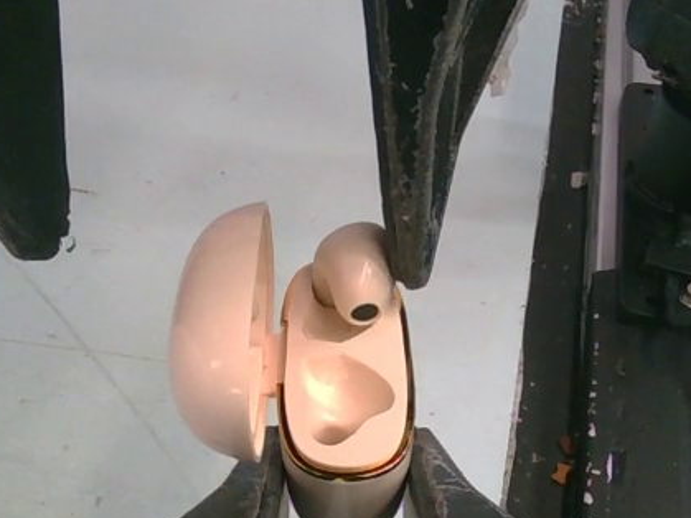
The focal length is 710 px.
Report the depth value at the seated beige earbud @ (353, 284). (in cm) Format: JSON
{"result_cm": 12.5}

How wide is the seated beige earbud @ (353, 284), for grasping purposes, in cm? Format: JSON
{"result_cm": 1.4}

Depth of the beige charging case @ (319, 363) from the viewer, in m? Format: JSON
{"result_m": 0.123}

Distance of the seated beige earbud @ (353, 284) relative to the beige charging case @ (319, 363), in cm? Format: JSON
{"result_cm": 1.5}

